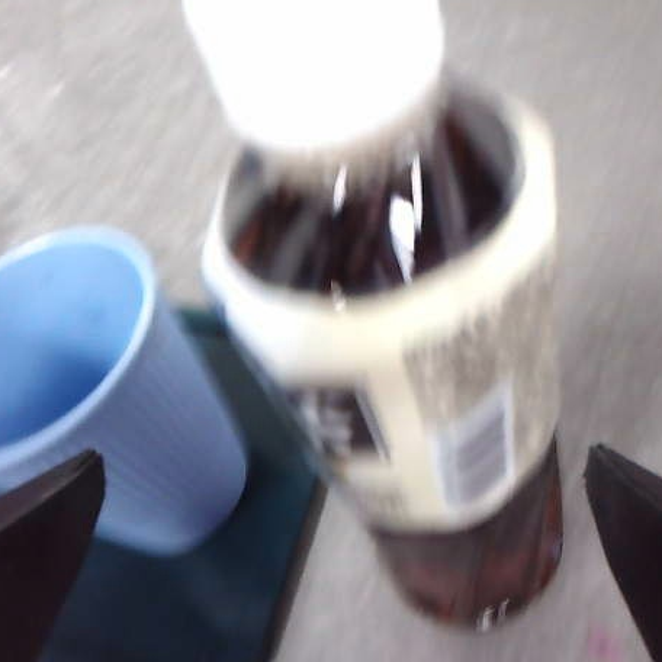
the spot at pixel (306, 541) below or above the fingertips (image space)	below
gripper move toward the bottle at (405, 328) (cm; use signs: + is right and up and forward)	[1, 4, -2]
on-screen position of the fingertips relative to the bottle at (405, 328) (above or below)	below
